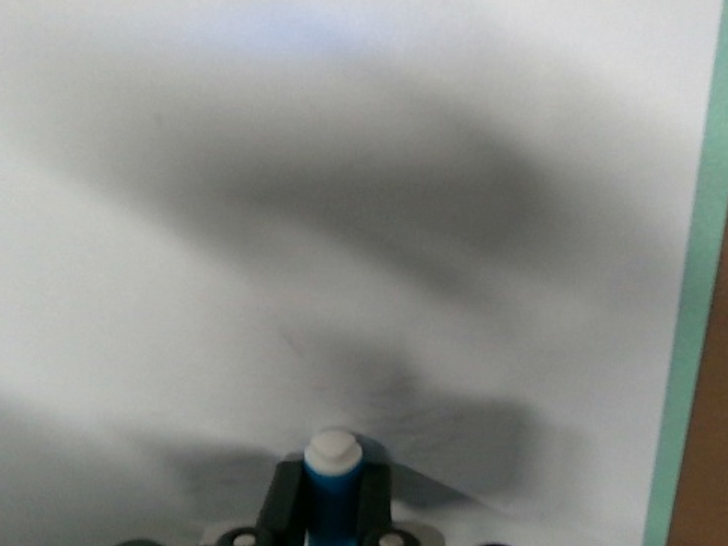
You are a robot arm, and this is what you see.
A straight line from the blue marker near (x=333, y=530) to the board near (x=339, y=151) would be 9.5 cm long.
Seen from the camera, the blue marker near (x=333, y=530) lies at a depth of 14.8 cm.
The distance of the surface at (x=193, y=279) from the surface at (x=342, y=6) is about 7.4 cm.
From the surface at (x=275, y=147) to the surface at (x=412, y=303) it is 5.0 cm.
